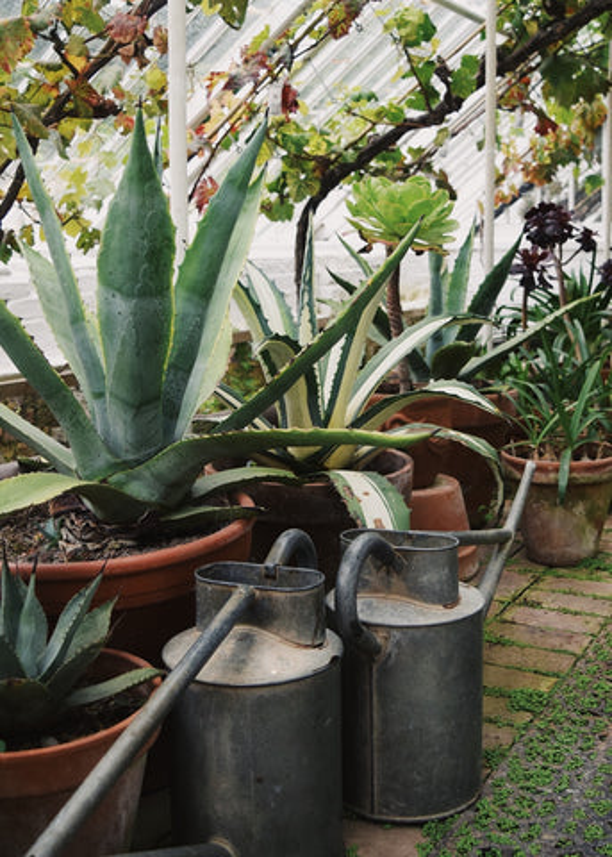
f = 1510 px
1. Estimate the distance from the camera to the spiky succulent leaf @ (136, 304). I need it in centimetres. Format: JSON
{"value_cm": 227}
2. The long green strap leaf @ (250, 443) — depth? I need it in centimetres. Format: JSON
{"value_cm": 234}
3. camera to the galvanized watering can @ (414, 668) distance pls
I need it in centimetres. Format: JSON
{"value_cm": 226}
